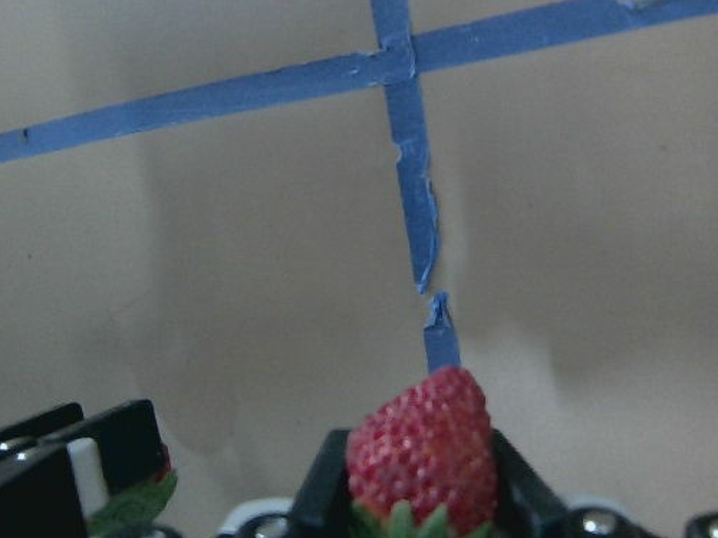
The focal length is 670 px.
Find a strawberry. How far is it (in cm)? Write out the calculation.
Pixel: (421, 465)
Endpoints: (349, 477), (493, 464)
Apparent size = sqrt((493 - 349)**2 + (477 - 464)**2) = 145 px
Physical size ~ 2.9 cm
Distance from the camera = focal length * physical size / apparent size = 670 * 2.9 / 145 = 13.4 cm
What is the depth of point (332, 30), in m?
0.180
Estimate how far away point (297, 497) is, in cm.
12.7
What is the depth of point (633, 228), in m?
0.161
